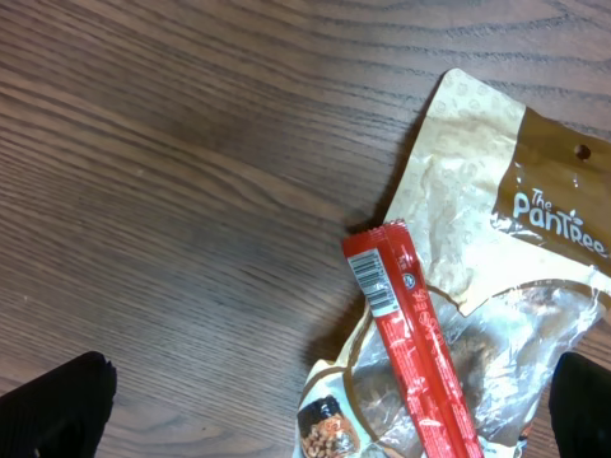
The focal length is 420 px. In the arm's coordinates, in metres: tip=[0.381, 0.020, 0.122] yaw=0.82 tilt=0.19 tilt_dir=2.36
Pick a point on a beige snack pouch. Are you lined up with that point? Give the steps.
Beige snack pouch: pixel (550, 223)
Where the gripper would land: (322, 231)
Offset right in the image ≈ 0.106 m
Offset up in the image ≈ 0.010 m
Image right, in the arm's axes = (cos(yaw), sin(yaw)) = (cos(0.82), sin(0.82)) = (0.682, 0.731)
Image up, in the arm's axes = (-sin(yaw), cos(yaw)) = (-0.731, 0.682)
Move = offset right × image right + offset up × image up = 0.106 × (0.682, 0.731) + 0.010 × (-0.731, 0.682) = (0.065, 0.084) m
New position = tip + move = (0.381, 0.020) + (0.065, 0.084) = (0.446, 0.104) m
Distance to move = √(0.065² + 0.084²) = 0.106 m
Lined up (within 0.02 m)? 0.106 ≥ 0.02, so no
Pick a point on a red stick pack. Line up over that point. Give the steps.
Red stick pack: pixel (378, 249)
Where the gripper would land: (322, 231)
Offset right in the image ≈ 0.027 m
Offset up in the image ≈ -0.004 m
Image right, in the arm's axes = (cos(yaw), sin(yaw)) = (cos(0.82), sin(0.82)) = (0.682, 0.731)
Image up, in the arm's axes = (-sin(yaw), cos(yaw)) = (-0.731, 0.682)
Move = offset right × image right + offset up × image up = 0.027 × (0.682, 0.731) + (-0.004) × (-0.731, 0.682) = (0.021, 0.017) m
New position = tip + move = (0.381, 0.020) + (0.021, 0.017) = (0.402, 0.037) m
Distance to move = √(0.021² + 0.017²) = 0.027 m
Lined up already (within 0.02 m)? 0.027 ≥ 0.02, so no
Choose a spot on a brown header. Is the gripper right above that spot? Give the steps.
Brown header: pixel (568, 188)
Where the gripper would land: (322, 231)
Offset right in the image ≈ 0.116 m
Offset up in the image ≈ 0.026 m
Image right, in the arm's axes = (cos(yaw), sin(yaw)) = (cos(0.82), sin(0.82)) = (0.682, 0.731)
Image up, in the arm's axes = (-sin(yaw), cos(yaw)) = (-0.731, 0.682)
Move = offset right × image right + offset up × image up = 0.116 × (0.682, 0.731) + 0.026 × (-0.731, 0.682) = (0.060, 0.103) m
New position = tip + move = (0.381, 0.020) + (0.060, 0.103) = (0.441, 0.123) m
Distance to move = √(0.060² + 0.103²) = 0.119 m
Lined up (within 0.02 m)? 0.119 ≥ 0.02, so no
